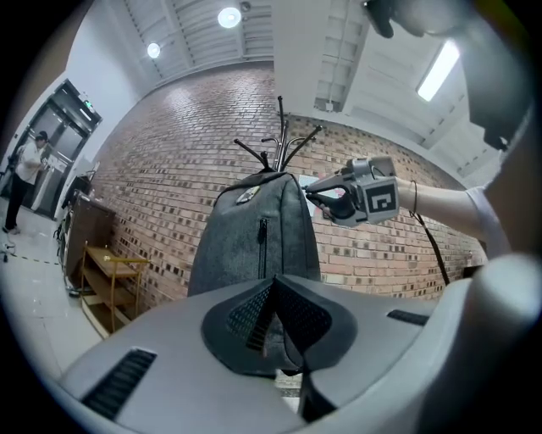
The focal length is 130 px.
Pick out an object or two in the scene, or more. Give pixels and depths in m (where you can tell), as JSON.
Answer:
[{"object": "short vertical pocket zipper", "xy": [262, 237], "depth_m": 0.221}, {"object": "person", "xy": [20, 178]}]

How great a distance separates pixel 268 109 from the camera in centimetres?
123.0

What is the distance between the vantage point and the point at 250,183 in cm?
32.6

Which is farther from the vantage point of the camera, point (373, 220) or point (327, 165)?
point (327, 165)

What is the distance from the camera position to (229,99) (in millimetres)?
1374

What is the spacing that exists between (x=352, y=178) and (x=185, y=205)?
109.4 cm

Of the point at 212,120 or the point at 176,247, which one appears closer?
the point at 176,247

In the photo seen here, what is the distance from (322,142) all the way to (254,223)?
45.91 inches

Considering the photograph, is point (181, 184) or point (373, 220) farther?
point (181, 184)

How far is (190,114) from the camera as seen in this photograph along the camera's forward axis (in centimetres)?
133.3

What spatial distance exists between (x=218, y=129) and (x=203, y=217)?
38.86 inches

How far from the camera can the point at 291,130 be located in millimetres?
1100

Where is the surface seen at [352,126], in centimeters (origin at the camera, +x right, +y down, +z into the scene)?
(89.7, -99.5, 112.0)

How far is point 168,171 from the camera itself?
1027 millimetres

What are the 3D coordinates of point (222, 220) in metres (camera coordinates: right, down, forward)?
(-0.103, 0.011, 0.253)

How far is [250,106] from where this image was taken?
1272 millimetres

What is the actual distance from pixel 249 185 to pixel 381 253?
3.309 feet

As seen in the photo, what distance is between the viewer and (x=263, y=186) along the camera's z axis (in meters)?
0.29
